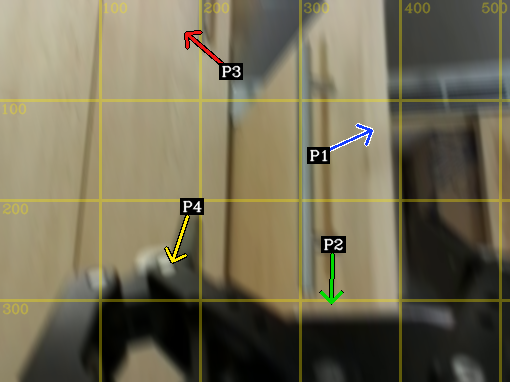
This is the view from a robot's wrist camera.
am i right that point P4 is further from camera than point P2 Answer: no
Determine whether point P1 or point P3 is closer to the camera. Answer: point P1
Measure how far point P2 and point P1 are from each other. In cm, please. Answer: roughly 12.5 cm
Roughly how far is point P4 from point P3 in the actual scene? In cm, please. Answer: roughly 66.1 cm
